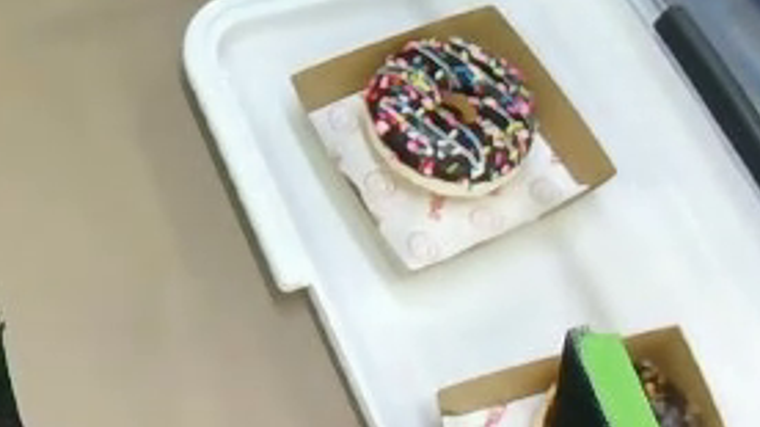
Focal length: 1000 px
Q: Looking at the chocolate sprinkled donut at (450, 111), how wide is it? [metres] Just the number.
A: 0.091
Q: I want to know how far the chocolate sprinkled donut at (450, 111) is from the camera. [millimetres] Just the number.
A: 526
